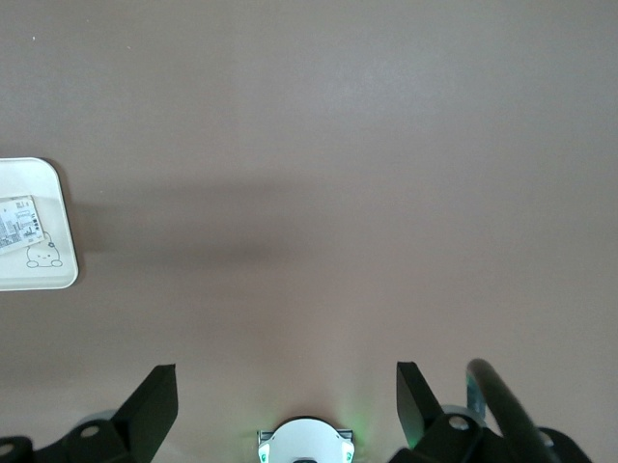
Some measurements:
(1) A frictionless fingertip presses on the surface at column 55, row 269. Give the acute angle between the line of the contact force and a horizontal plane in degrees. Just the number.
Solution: 90
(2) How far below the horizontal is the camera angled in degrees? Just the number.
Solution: 73
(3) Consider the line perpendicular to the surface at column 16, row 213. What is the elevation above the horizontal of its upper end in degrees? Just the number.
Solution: 89
